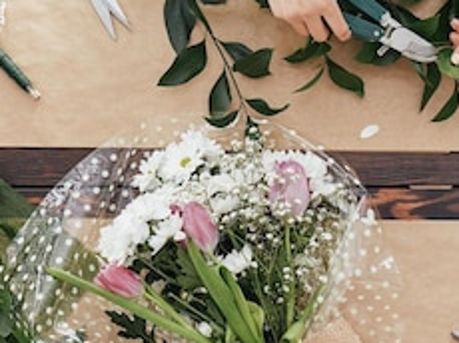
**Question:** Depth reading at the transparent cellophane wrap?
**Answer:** Somewhere near 6.1 ft.

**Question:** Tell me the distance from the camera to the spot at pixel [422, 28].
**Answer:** It's about 6.3 ft away.

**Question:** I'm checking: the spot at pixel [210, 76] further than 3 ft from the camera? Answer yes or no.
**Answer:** yes

